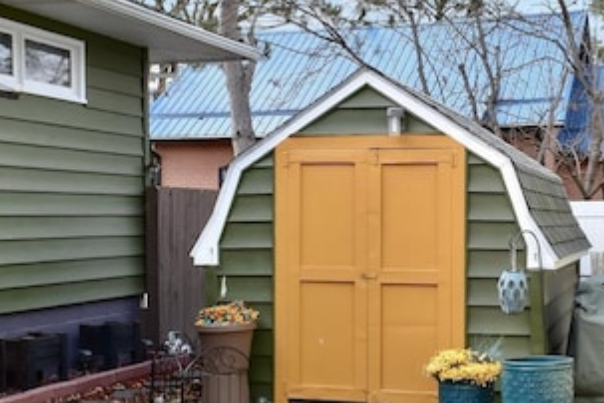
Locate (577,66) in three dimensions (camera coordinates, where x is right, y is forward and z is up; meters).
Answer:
(3.99, 13.72, 1.96)

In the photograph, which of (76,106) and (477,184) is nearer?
(477,184)

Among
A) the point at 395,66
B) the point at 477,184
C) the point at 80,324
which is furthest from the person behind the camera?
the point at 395,66

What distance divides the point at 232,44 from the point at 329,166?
8.74 feet

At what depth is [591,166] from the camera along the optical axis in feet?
45.3

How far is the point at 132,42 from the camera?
9443mm

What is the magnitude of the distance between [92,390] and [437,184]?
10.9 ft

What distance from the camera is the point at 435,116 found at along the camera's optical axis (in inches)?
275

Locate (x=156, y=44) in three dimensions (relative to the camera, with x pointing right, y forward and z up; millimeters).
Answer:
(-1365, 9559, 1483)

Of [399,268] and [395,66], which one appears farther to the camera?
[395,66]

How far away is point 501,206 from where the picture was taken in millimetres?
6866

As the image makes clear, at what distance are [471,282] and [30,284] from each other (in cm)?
357

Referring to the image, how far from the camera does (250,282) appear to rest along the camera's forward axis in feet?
24.7

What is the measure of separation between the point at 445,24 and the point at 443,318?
8.74 metres

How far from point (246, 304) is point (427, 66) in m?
9.20

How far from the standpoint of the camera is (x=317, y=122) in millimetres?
7392

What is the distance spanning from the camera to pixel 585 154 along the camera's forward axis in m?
15.5

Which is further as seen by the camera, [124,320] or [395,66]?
[395,66]

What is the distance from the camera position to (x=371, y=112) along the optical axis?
23.7 ft

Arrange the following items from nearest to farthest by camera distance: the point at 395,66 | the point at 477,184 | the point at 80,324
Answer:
the point at 477,184 < the point at 80,324 < the point at 395,66

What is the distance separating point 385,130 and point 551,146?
811 cm

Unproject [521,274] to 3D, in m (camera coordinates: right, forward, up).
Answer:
(1.53, 6.58, -0.51)

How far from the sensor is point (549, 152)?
14.8 m
